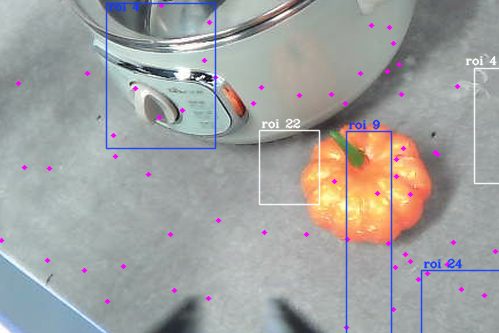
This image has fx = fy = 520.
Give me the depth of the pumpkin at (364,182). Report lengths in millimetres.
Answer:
Maybe 329mm.
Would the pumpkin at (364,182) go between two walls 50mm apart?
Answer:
No
